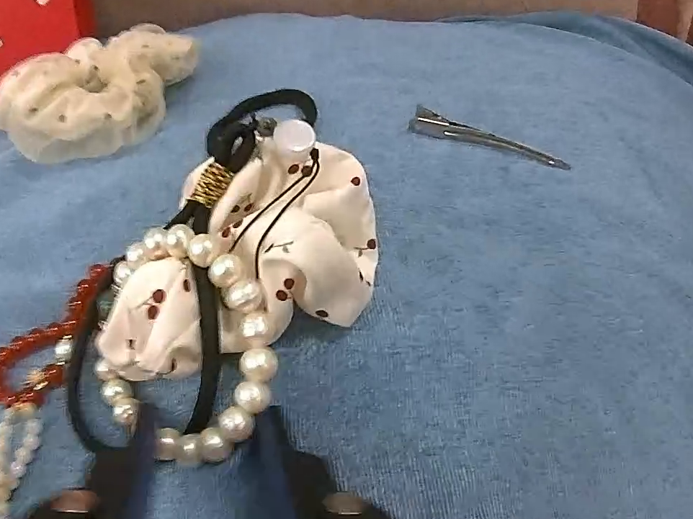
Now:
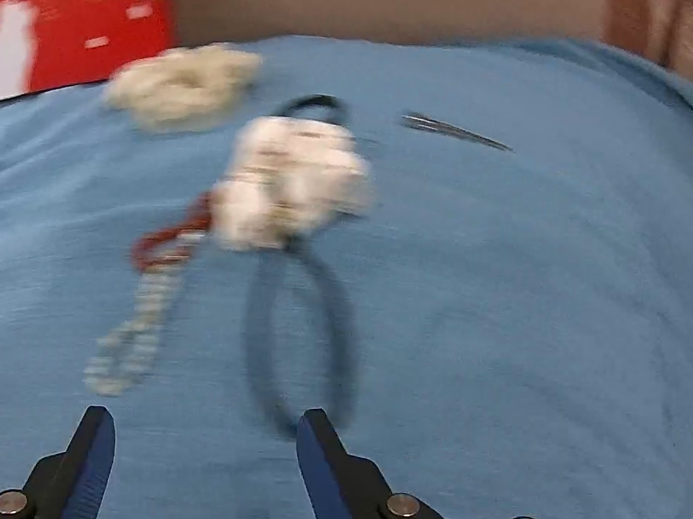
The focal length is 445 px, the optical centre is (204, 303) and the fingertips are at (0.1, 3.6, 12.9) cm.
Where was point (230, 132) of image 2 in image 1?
[144, 153]
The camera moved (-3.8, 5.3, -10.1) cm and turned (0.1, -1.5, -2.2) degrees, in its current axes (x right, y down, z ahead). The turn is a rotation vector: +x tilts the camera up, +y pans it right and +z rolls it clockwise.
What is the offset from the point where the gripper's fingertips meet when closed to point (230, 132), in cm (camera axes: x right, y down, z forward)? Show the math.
Match in image 1: (144, 153)
Lens distortion: small
With the camera's turn undone = (144, 153) rotated by (-0.1, 1.5, 2.2) degrees = (162, 152)
Shift in x = 162 - 230 = -68 px
Pixels from centre = 162 - 204 = -42 px
Depth = (focal length · move right - pixels from centre · move ahead) / shift = (445 · (-3.8) - (-42) · (-10.1)) / (-68) = (-1691 - 424.2) / (-68) = -2115.2 / (-68) = 31.1 cm
Right of the camera ≈ 1.9 cm
Down from the camera ≈ -12.7 cm
Offset = (right, down, depth) - fingertips = (1.9, -12.7, 31.1) - (0.1, 3.6, 12.9) = (1.8, -16.3, 18.2) cm
If I closed now, would that point be between the fingertips? no
